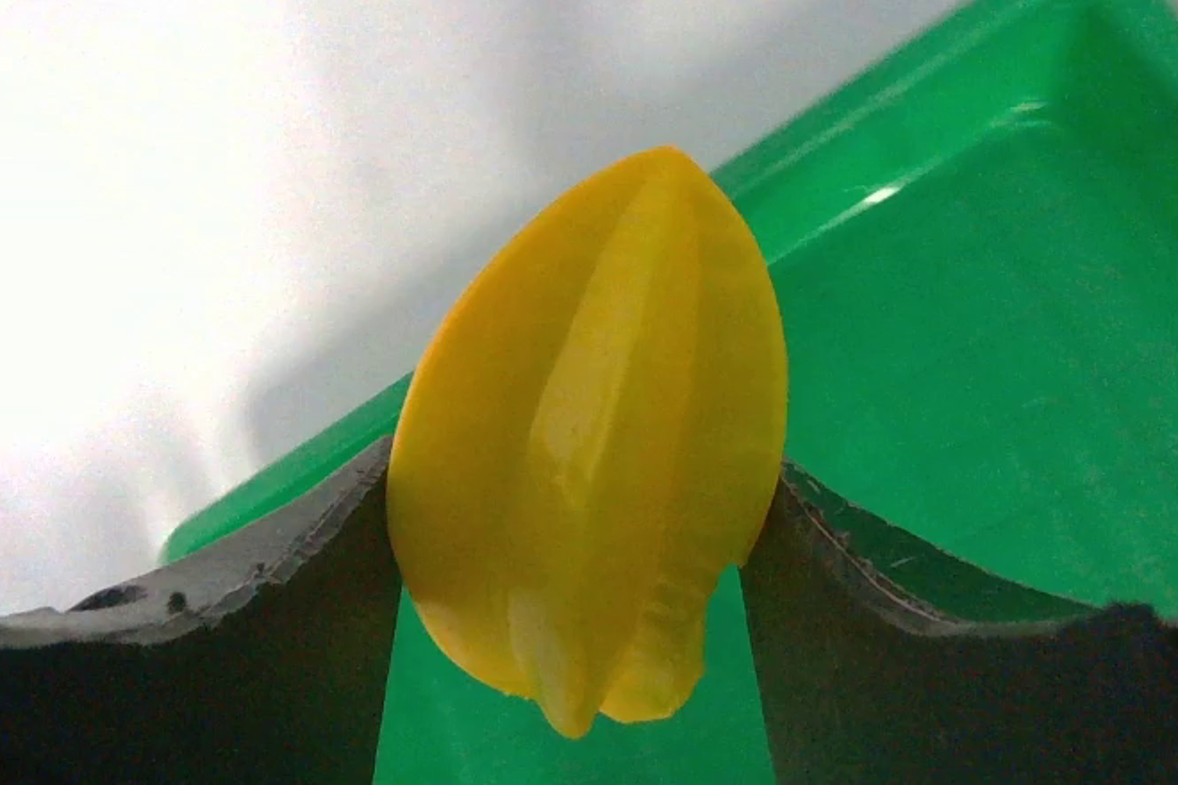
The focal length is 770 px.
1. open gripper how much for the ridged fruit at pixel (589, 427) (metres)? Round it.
I'd estimate 0.06 m.
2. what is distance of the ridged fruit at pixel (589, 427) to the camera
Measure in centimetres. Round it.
Around 10 cm.
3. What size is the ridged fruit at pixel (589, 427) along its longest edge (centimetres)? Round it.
9 cm or so.
